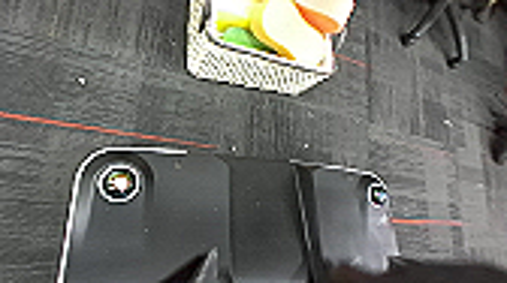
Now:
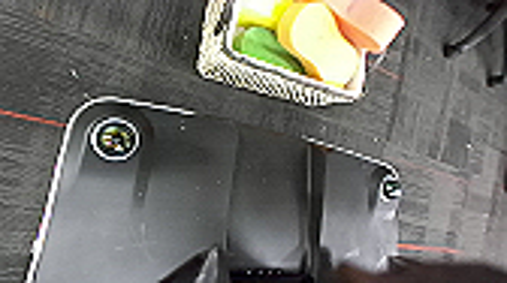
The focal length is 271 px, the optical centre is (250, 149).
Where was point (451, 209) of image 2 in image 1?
[446, 181]
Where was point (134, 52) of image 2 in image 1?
[132, 60]
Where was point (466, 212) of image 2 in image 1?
[461, 183]
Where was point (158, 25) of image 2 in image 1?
[150, 36]
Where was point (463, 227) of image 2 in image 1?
[463, 198]
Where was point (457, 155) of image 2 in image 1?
[438, 130]
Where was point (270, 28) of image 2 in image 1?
[245, 28]
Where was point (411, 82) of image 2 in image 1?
[379, 69]
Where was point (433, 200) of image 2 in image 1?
[427, 174]
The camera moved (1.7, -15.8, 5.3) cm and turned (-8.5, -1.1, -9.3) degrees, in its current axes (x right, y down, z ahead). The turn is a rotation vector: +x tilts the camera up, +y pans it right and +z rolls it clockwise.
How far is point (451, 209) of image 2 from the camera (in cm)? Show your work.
In image 1: (446, 181)
Lens distortion: small
Without the rotation = (446, 181) rotated by (8.5, 1.1, 9.3) degrees = (446, 173)
Shift in y = 173 - 209 = -36 px
Pixels from centre = 173 - 149 = 24 px
Depth = (focal length * move down - pixels from centre * move ahead) / shift = (271 * (-15.8) - 24 * 5.3) / (-36) = (-4281.8 - 127.2) / (-36) = -4409 / (-36) = 122.5 cm
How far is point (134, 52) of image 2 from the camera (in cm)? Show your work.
In image 1: (132, 60)
Lens distortion: small
Without the rotation = (132, 60) rotated by (8.5, 1.1, 9.3) degrees = (151, -5)
Shift in y = -5 - 52 = -57 px
Pixels from centre = -5 - 149 = -154 px
Depth = (focal length * move down - pixels from centre * move ahead) / shift = (271 * (-15.8) - (-154) * 5.3) / (-57) = (-4281.8 - (-816.2)) / (-57) = -3465.6 / (-57) = 60.8 cm
